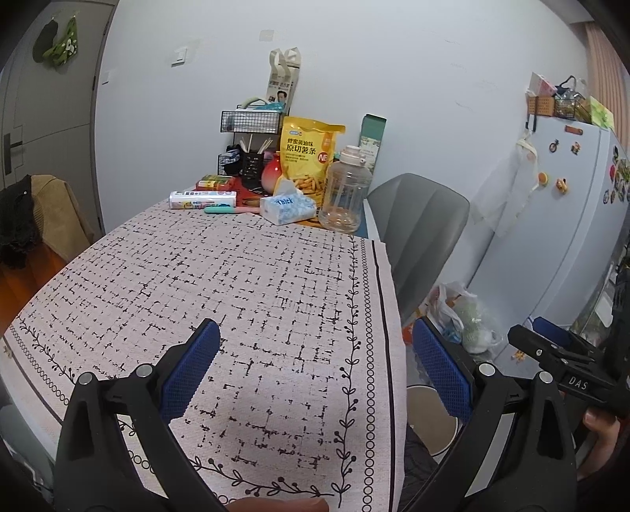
Q1. Give an estimate of the distance between the tissue pack at (288, 208) and the patterned cloth at (244, 299). Answer in cm. A rough figure will do.
A1. 31 centimetres

Q2. Could you estimate how far the point at (318, 75) is from the camera (cm)? A rough figure will do.
A2. 84 centimetres

Q3. Now find how far the yellow snack bag at (309, 155) is from the point at (301, 316). Answer in cm. A rough figure will do.
A3. 55 centimetres

Q4. Based on this photo, what's the distance between the wipes tube at (203, 199) and the point at (369, 64) (cm)? A rough figure will do.
A4. 87 centimetres

Q5. is the yellow snack bag at (309, 155) behind the wipes tube at (203, 199) depth-wise
(Y/N)
A5. Y

